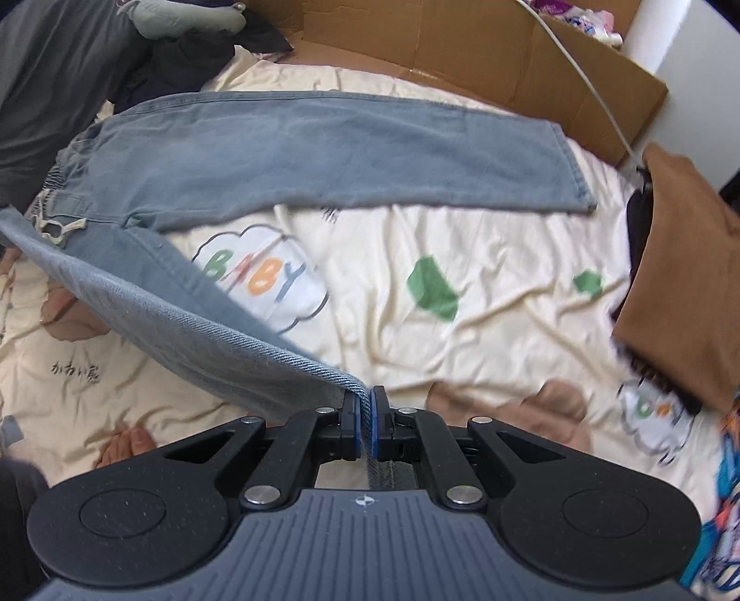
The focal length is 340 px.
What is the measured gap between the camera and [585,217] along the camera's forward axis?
432 mm

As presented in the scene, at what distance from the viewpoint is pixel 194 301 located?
1.153ft

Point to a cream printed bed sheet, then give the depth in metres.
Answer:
[416, 333], 0.361 metres

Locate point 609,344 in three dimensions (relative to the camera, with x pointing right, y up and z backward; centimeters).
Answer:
(29.5, -3.4, -36.3)

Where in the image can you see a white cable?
(583, 74)

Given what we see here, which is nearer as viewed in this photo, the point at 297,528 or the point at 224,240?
the point at 297,528

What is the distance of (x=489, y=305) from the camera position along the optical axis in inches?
14.91

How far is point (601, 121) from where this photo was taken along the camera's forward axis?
0.45m

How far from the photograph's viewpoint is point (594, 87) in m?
0.40

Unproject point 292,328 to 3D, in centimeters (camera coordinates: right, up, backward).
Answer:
(-8.8, -1.2, -36.0)

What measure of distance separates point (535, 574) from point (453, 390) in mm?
305

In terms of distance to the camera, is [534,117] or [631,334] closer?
[631,334]

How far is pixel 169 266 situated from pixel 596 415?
0.54 metres

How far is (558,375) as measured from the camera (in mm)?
348

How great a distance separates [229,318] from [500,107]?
23.12 inches

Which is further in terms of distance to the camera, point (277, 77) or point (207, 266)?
point (277, 77)

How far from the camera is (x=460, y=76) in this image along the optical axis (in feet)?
1.67

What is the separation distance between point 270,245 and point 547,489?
1.263ft

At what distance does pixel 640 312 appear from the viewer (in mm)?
322

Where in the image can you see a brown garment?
[680, 287]
